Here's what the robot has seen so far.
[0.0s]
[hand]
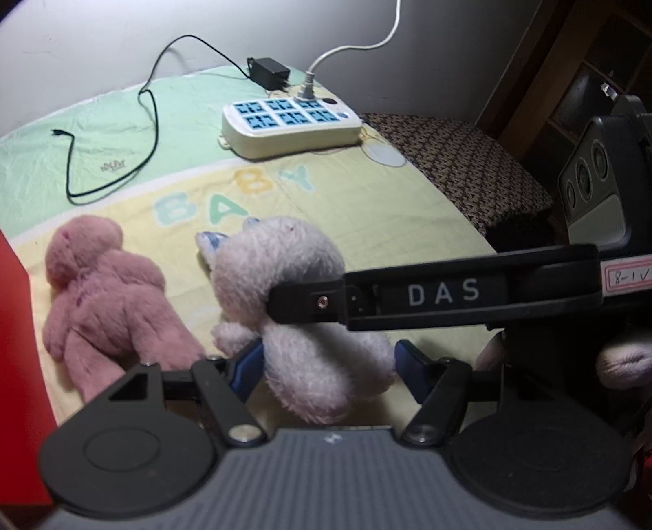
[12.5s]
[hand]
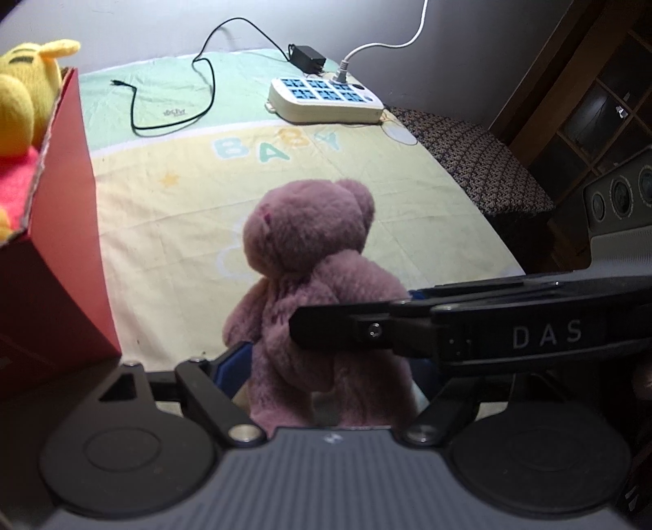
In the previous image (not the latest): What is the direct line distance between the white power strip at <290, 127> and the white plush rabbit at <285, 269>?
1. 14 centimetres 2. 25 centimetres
2.
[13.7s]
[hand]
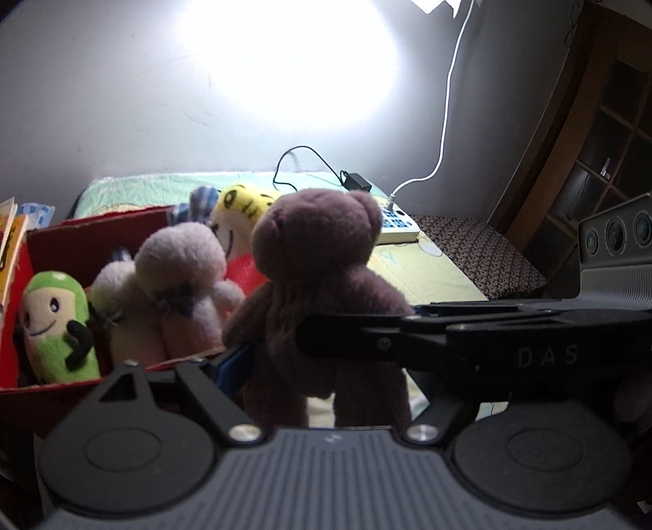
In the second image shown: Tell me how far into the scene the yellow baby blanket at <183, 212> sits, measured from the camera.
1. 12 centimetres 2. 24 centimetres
2.
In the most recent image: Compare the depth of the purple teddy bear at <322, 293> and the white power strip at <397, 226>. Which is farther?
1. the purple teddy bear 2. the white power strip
2.
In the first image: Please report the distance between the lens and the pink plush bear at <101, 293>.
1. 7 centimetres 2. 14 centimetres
2.
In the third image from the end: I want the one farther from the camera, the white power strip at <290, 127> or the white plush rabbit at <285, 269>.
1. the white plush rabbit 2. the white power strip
2.
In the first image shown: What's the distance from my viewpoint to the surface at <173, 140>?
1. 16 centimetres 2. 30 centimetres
2.
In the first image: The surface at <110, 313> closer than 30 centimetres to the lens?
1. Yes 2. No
1.
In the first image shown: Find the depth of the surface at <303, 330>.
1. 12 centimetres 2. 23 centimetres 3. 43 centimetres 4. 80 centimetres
1.
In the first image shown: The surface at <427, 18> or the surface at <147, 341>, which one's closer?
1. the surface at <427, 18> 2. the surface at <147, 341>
2.
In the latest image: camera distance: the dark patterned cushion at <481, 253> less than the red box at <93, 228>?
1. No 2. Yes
1.
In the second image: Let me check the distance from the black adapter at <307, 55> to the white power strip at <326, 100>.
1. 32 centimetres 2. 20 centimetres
2.
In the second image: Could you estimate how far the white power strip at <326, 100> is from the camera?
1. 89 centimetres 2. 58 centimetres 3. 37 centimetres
3.
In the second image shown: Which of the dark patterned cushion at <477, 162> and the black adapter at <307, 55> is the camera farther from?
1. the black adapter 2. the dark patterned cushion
2.
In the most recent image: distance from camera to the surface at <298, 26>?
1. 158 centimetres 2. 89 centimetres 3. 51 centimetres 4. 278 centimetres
3.
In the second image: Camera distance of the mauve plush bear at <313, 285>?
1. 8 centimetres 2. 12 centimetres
2.
